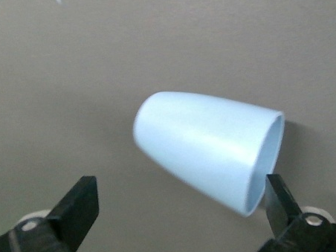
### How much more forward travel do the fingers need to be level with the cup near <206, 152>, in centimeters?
about 2.8 cm

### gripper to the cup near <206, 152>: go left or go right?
right

